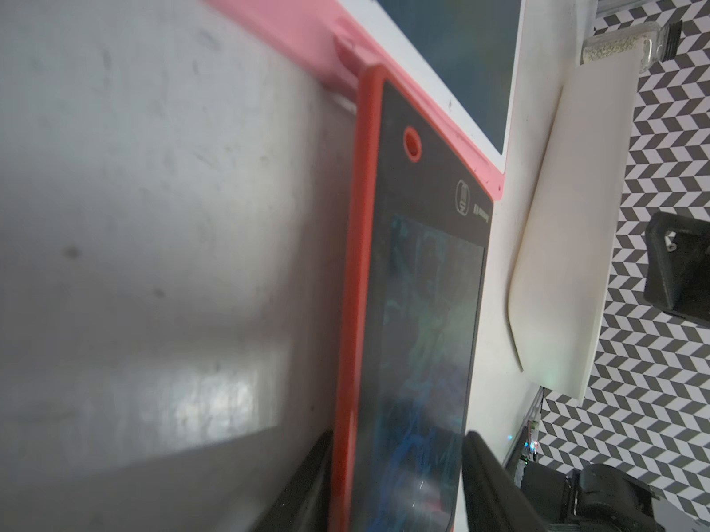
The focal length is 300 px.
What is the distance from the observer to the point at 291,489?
66mm

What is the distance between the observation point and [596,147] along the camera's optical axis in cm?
27.7

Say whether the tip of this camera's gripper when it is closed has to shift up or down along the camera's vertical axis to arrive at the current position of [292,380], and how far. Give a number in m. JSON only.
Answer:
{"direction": "up", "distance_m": 0.026}

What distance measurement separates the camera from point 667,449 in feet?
1.681

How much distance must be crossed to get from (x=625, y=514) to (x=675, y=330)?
0.420 m

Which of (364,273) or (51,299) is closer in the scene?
(51,299)

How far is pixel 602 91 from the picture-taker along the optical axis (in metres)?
0.304

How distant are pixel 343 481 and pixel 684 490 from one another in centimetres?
84.1

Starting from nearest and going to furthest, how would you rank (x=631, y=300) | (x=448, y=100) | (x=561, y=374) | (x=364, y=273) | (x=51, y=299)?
(x=51, y=299), (x=364, y=273), (x=448, y=100), (x=561, y=374), (x=631, y=300)

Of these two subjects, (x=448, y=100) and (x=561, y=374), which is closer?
(x=448, y=100)

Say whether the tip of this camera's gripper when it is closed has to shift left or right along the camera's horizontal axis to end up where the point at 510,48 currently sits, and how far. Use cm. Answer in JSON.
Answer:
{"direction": "right", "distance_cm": 8.2}

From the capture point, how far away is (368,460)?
0.073m

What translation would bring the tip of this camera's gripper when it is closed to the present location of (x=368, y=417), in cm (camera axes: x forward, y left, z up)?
(-2.1, 0.5, 2.0)

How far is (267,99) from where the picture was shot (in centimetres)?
6.4

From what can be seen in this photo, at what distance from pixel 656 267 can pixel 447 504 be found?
0.239m

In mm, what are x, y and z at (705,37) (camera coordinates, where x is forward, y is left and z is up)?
(496, -618, 382)

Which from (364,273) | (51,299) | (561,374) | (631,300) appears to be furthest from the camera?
(631,300)

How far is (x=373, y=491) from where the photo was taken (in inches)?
3.00

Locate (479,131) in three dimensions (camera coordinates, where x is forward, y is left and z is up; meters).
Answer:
(0.142, -0.061, 0.060)

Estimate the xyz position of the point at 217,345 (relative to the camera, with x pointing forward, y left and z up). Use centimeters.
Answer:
(6.3, 2.8, -1.6)

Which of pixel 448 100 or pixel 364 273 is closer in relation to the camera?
pixel 364 273

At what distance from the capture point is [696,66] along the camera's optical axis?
0.502m

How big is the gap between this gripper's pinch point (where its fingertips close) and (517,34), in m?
0.222

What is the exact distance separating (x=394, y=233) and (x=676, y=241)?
277 millimetres

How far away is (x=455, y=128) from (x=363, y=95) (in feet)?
0.239

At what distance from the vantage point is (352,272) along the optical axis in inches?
2.59
